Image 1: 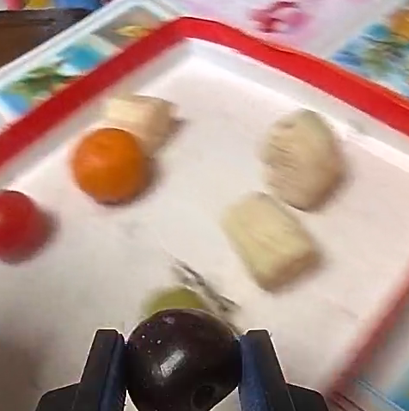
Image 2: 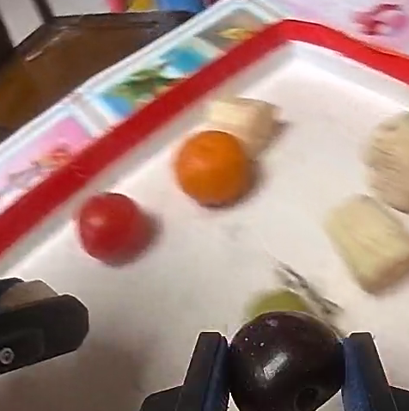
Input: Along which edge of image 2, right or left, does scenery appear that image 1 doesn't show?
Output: left
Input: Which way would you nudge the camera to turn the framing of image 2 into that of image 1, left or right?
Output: right
